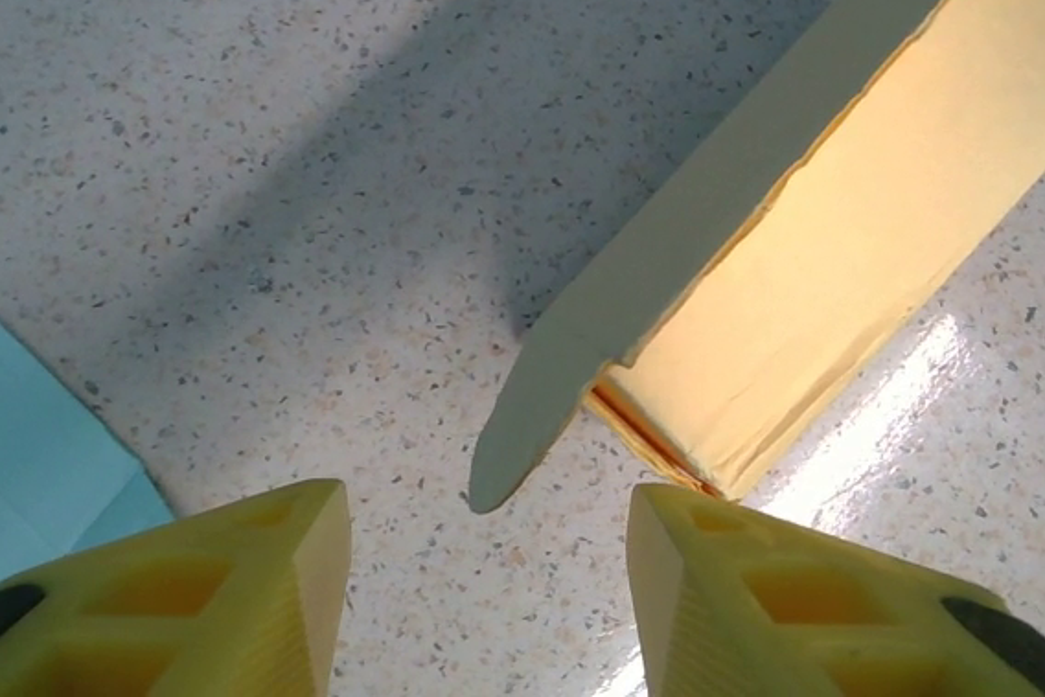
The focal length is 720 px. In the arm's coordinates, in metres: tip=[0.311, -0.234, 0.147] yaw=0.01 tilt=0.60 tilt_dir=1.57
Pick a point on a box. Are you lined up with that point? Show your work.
Box: pixel (884, 239)
Spot straight below the gripper: (486, 417)
Error right in the picture ≈ 0.068 m
Error up in the picture ≈ 0.040 m
Picture right, in the arm's axes = (cos(yaw), sin(yaw)) = (cos(0.01), sin(0.01)) = (1.000, 0.010)
Picture up, in the arm's axes = (-sin(yaw), cos(yaw)) = (-0.010, 1.000)
Move = error right × picture right + error up × picture up = 0.068 × (1.000, 0.010) + 0.040 × (-0.010, 1.000) = (0.068, 0.041) m
New position = tip + move = (0.311, -0.234) + (0.068, 0.041) = (0.379, -0.193) m
Distance to move = √(0.068² + 0.041²) = 0.079 m
Lined up (within 0.02 m)? 0.079 ≥ 0.02, so no
